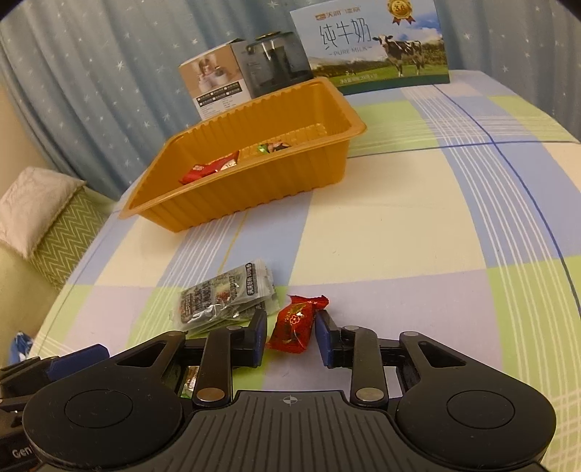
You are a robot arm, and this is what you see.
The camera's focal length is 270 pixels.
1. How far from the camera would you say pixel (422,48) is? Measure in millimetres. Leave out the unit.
360
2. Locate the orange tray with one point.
(254,196)
